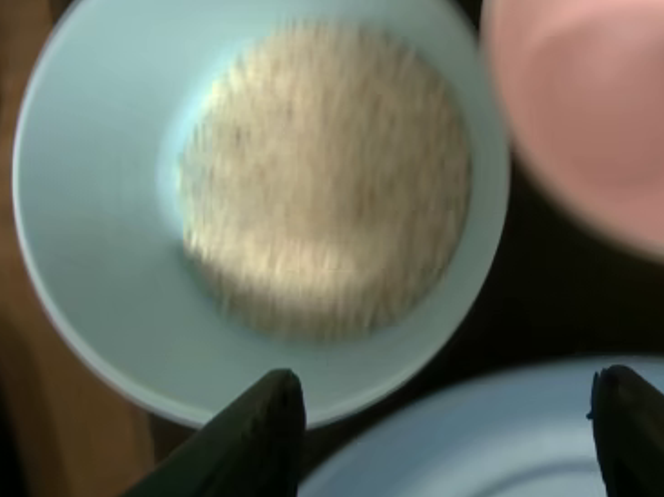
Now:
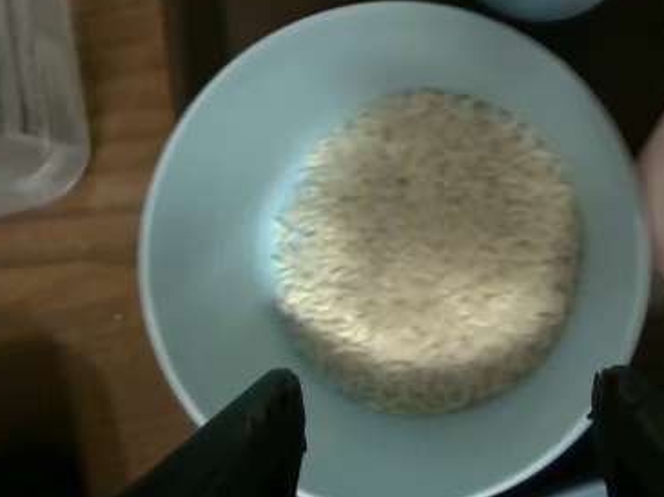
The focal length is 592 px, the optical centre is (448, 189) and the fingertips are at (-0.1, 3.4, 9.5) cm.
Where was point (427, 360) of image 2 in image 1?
[326, 288]
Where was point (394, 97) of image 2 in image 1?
[281, 29]
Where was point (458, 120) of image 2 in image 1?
[341, 47]
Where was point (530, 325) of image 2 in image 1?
[422, 246]
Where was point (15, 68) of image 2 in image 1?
out of view
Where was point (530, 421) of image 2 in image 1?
[417, 334]
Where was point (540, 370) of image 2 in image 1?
[435, 290]
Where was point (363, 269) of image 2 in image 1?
[260, 203]
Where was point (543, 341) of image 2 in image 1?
[436, 261]
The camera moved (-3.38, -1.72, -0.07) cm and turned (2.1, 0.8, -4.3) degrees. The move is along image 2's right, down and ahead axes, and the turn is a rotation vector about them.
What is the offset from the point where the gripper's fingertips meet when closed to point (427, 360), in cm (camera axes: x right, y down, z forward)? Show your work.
Same point in image 1: (326, 288)
Lens distortion: small
With the camera's turn undone = (326, 288) rotated by (-2.1, -0.8, 4.3) degrees = (309, 301)
Parallax in x = 309 - 427 = -118 px
Pixels from centre = 309 - 448 = -139 px
Depth = (focal length * move right - pixels from centre * move ahead) / parallax = (592 * (-3.38) - (-139) * (-0.07)) / (-118) = (-2000.96 - 9.73) / (-118) = -2010.69 / (-118) = 17.0 cm
Right of the camera = (x - centre x) * depth / focal length = (427 - 448) * 17.0 / 592 = -0.6 cm
Down from the camera = (y - centre y) * depth / focal length = (360 - 189) * 17.0 / 592 = 4.9 cm
Offset = (right, down, depth) - fingertips = (-0.6, 4.9, 17.0) - (-0.1, 3.4, 9.5) = (-0.5, 1.5, 7.5) cm
Would closing now pinch that exact spot? no
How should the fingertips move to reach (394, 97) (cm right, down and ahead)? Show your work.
Same point in image 1: (281, 29)
Lens distortion: small
With the camera's turn undone = (281, 29) rotated by (-2.1, -0.8, 4.3) degrees = (285, 39)
Parallax in x = 285 - 394 = -109 px
Pixels from centre = 285 - 448 = -163 px
Depth = (focal length * move right - pixels from centre * move ahead) / parallax = (592 * (-3.38) - (-163) * (-0.07)) / (-109) = (-2000.96 - 11.41) / (-109) = -2012.37 / (-109) = 18.5 cm
Right of the camera = (x - centre x) * depth / focal length = (394 - 448) * 18.5 / 592 = -1.7 cm
Down from the camera = (y - centre y) * depth / focal length = (97 - 189) * 18.5 / 592 = -2.9 cm
Offset = (right, down, depth) - fingertips = (-1.7, -2.9, 18.5) - (-0.1, 3.4, 9.5) = (-1.6, -6.3, 9.0) cm
Would closing now pinch that exact spot? no
